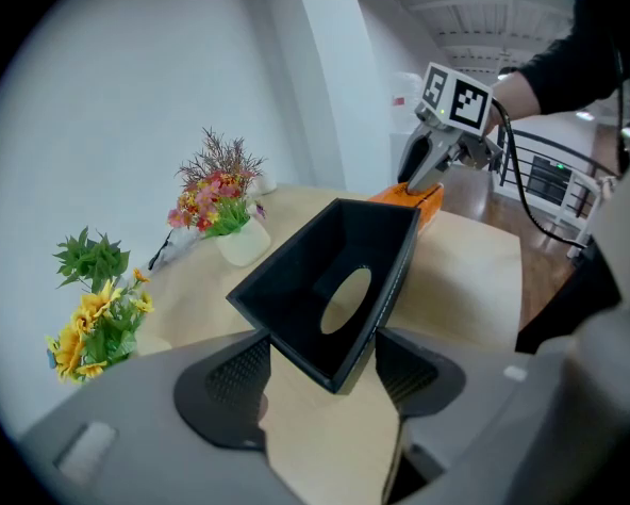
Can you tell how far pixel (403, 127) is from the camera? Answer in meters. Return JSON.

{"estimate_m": 0.982}

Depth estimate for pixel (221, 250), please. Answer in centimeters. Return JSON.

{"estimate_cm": 32.5}

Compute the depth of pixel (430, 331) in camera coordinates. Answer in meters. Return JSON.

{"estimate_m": 0.151}

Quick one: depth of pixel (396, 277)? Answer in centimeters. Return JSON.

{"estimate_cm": 13.1}

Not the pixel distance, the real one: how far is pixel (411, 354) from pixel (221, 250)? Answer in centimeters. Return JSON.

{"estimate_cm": 36.7}

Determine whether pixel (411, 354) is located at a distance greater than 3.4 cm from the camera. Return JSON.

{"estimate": true}

